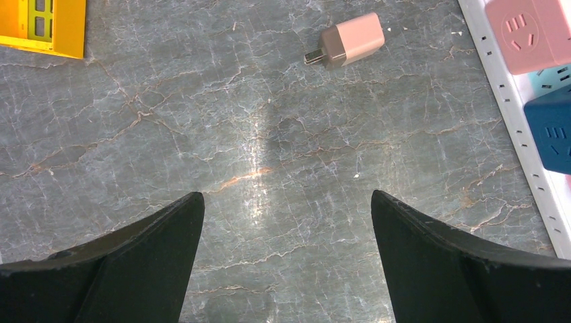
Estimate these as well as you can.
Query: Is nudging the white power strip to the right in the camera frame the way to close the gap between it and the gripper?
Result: no
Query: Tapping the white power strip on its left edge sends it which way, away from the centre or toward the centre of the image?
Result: away from the centre
